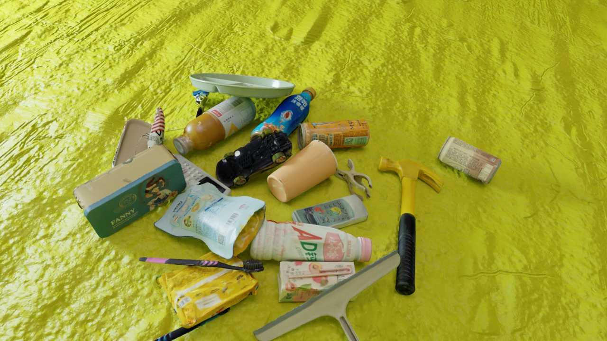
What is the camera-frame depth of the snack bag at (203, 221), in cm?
71.6
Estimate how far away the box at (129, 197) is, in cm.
73.1
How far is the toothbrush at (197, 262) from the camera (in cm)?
65.4
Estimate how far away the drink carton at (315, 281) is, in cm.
68.3
